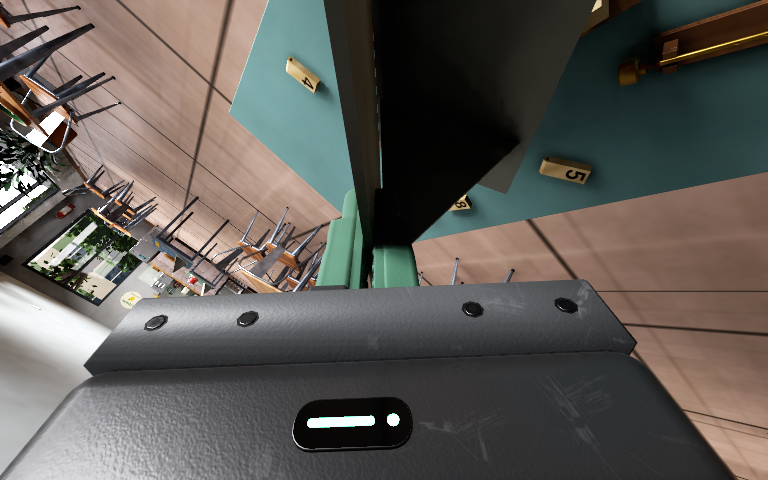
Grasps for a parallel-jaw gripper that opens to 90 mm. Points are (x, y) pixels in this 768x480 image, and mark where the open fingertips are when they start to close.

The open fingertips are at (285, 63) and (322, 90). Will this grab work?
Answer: Yes

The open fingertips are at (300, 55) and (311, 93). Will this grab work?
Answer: Yes

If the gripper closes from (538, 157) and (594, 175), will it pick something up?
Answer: Yes

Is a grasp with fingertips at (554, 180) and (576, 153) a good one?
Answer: Yes

